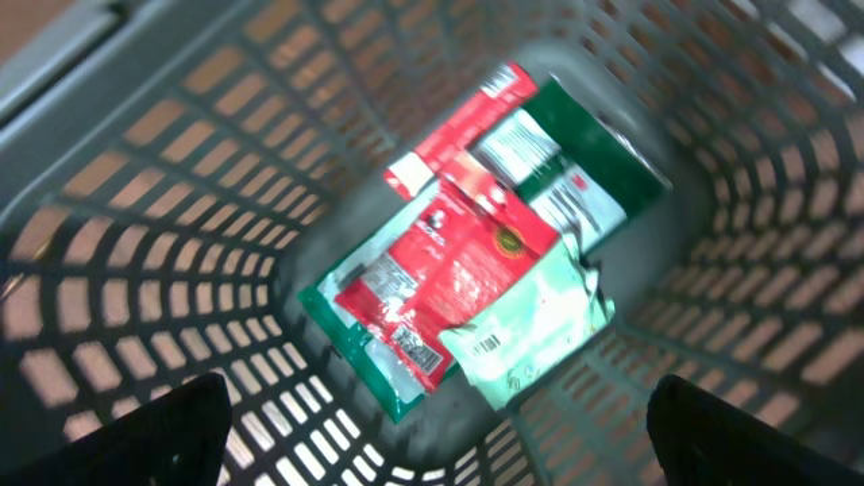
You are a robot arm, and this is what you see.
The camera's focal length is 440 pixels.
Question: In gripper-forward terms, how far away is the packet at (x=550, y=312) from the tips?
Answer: approximately 21.2 cm

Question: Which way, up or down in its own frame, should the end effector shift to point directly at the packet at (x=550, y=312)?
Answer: down

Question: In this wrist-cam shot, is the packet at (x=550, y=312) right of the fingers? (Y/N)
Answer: Y

